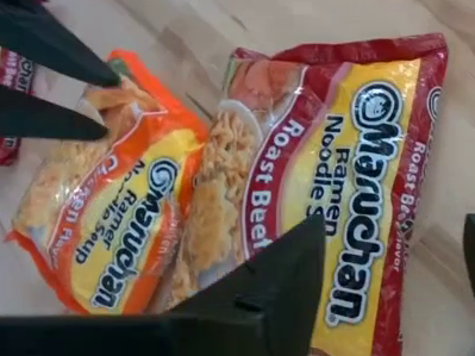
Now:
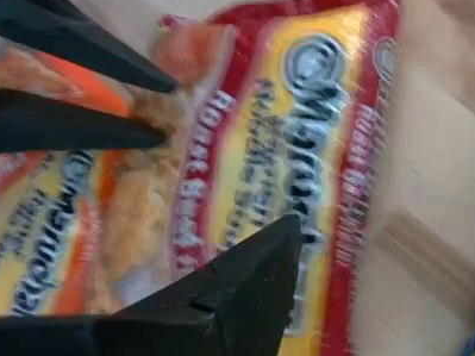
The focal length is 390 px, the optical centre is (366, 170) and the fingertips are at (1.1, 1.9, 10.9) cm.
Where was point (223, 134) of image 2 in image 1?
[292, 156]
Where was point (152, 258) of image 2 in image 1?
[232, 257]
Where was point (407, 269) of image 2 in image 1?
[438, 275]
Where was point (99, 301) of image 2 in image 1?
[184, 292]
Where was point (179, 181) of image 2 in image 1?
[249, 191]
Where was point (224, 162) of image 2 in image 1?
[292, 179]
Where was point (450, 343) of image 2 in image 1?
[473, 340]
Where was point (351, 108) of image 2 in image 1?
[408, 145]
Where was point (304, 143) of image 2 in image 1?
[370, 172]
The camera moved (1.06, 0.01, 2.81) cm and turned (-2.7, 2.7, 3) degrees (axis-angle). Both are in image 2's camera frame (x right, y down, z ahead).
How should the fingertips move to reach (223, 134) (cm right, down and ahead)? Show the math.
Same point in image 1: (292, 156)
Lens distortion: small
Corrected for the turn = (292, 156) rotated by (2.7, -2.7, -3) degrees = (271, 142)
Disparity in x = 271 - 223 = 48 px
Pixels from centre = 271 - 366 = -95 px
Depth = (focal length · move right - pixels from centre · move ahead) / disparity = (390 · 1.06 - (-95) · 2.81) / 48 = (413.4 - (-266.95)) / 48 = 680.35 / 48 = 14.2 cm
Right of the camera = (x - centre x) · depth / focal length = (223 - 366) · 14.2 / 390 = -5.2 cm
Down from the camera = (y - centre y) · depth / focal length = (134 - 170) · 14.2 / 390 = -1.3 cm
From the fingertips = (right, down, depth) - fingertips = (-5.2, -1.3, 14.2) - (1.1, 1.9, 10.9) = (-6.3, -3.2, 3.3) cm
Would closing now pinch that exact spot? no
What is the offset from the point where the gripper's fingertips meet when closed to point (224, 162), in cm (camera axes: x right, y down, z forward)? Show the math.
Same point in image 1: (292, 179)
Lens distortion: small
Corrected for the turn = (292, 179) rotated by (2.7, -2.7, -3) degrees = (273, 165)
Disparity in x = 273 - 224 = 49 px
Pixels from centre = 273 - 366 = -93 px
Depth = (focal length · move right - pixels from centre · move ahead) / disparity = (390 · 1.06 - (-93) · 2.81) / 49 = (413.4 - (-261.33)) / 49 = 674.73 / 49 = 13.8 cm
Right of the camera = (x - centre x) · depth / focal length = (224 - 366) · 13.8 / 390 = -5.0 cm
Down from the camera = (y - centre y) · depth / focal length = (162 - 170) · 13.8 / 390 = -0.3 cm
From the fingertips = (right, down, depth) - fingertips = (-5.0, -0.3, 13.8) - (1.1, 1.9, 10.9) = (-6.1, -2.2, 2.9) cm
Would closing now pinch that exact spot? no
